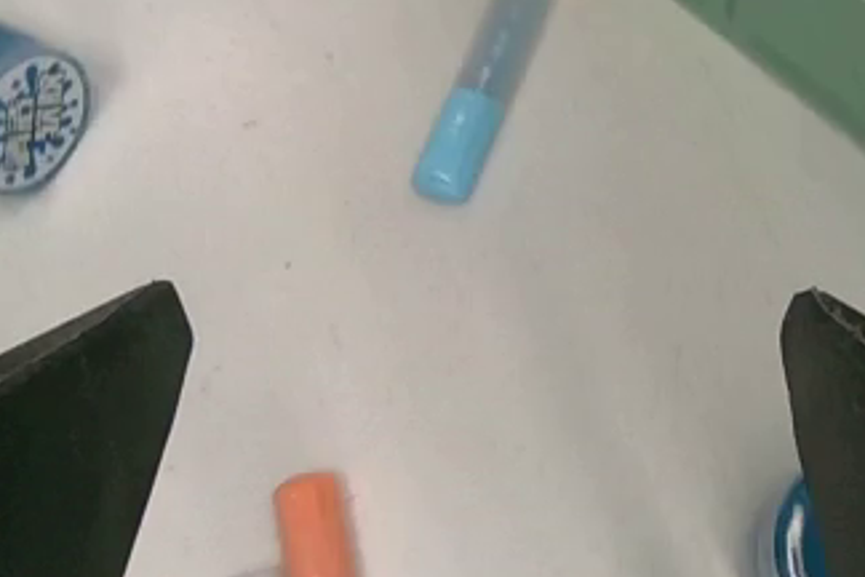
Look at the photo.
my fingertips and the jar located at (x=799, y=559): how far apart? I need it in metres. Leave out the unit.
0.223
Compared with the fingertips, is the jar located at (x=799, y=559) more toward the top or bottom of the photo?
bottom
